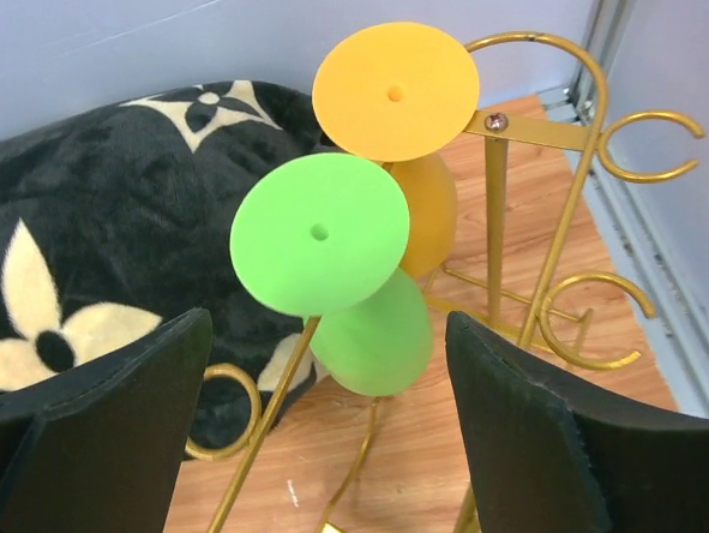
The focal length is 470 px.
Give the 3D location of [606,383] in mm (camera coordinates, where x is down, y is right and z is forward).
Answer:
(113, 244, 453)

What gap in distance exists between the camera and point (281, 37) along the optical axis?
1.572 feet

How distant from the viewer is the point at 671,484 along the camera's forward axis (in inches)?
2.03

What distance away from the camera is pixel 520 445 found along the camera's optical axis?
0.287 feet

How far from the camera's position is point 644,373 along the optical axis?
449mm

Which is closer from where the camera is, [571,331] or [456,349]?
[456,349]

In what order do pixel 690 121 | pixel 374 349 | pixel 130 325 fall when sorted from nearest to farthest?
pixel 690 121 < pixel 374 349 < pixel 130 325

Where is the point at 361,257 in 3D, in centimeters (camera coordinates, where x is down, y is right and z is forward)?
(-0.4, 0.3, 18.3)

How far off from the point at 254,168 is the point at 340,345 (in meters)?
0.23

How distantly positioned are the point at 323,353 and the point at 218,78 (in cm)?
37.6

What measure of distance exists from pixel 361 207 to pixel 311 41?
37.1 centimetres

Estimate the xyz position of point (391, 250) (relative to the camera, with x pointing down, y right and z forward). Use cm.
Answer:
(-0.6, 1.4, 18.1)

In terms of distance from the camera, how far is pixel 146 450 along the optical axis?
0.10m

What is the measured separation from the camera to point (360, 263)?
18.2 centimetres

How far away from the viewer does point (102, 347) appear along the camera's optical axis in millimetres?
344

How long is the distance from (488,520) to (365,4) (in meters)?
0.48

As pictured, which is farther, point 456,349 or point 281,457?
point 281,457

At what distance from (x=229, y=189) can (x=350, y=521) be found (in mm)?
333

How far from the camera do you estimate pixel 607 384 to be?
452mm

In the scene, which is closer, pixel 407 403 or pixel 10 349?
pixel 10 349

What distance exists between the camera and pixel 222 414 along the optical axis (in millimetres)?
362

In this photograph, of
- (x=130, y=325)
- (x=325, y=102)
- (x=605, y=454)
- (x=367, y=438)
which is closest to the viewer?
(x=605, y=454)

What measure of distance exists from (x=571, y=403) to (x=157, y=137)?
39.9 cm
